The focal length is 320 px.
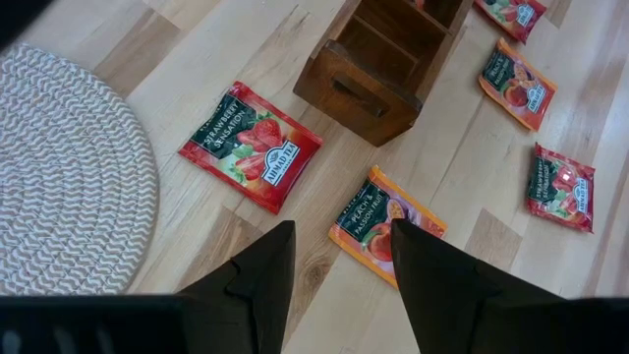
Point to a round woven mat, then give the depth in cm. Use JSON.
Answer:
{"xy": [64, 177], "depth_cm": 18.0}

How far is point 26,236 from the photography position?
0.557 ft

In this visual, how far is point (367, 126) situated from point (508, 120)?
0.15 meters

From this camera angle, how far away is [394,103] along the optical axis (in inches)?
7.50

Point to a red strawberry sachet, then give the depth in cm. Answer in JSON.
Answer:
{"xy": [251, 147], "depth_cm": 21.5}

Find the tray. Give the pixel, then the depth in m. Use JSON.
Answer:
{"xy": [359, 89], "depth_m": 0.196}

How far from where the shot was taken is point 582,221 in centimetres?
28.2

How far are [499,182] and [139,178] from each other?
0.28 meters

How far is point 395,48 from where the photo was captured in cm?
25.4

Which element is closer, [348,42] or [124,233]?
[124,233]

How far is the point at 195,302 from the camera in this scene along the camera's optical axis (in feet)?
0.12

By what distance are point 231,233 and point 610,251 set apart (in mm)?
341

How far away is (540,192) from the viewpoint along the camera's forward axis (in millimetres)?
276

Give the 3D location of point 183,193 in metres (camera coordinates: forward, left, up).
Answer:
(0.202, 0.085, -0.008)

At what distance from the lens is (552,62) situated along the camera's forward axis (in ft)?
1.05

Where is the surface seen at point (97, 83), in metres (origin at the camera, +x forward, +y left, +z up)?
(0.194, 0.134, 0.060)

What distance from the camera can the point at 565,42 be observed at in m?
0.33

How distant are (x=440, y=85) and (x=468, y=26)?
0.247 feet

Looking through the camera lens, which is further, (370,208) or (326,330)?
(370,208)

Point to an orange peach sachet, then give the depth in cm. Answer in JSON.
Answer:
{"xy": [383, 225], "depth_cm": 23.2}

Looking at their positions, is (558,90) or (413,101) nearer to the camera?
(413,101)
